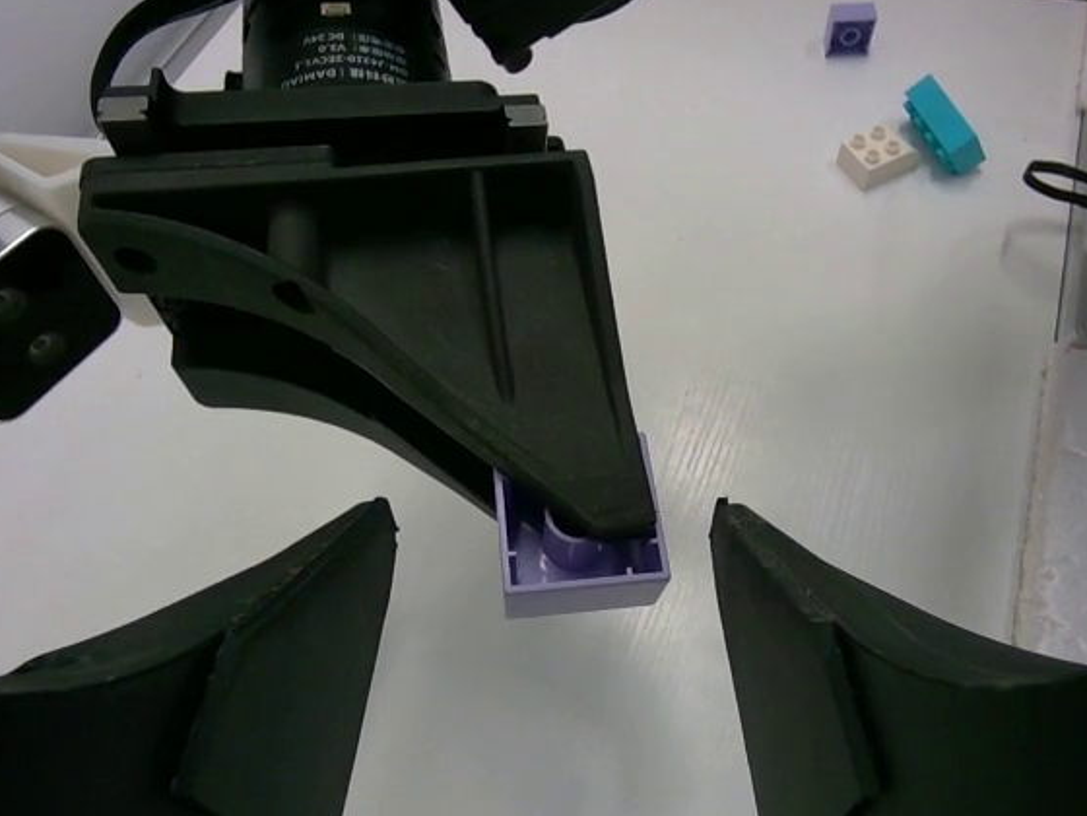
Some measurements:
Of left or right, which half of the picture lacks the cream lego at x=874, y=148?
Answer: left
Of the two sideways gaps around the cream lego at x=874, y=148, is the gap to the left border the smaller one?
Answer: no
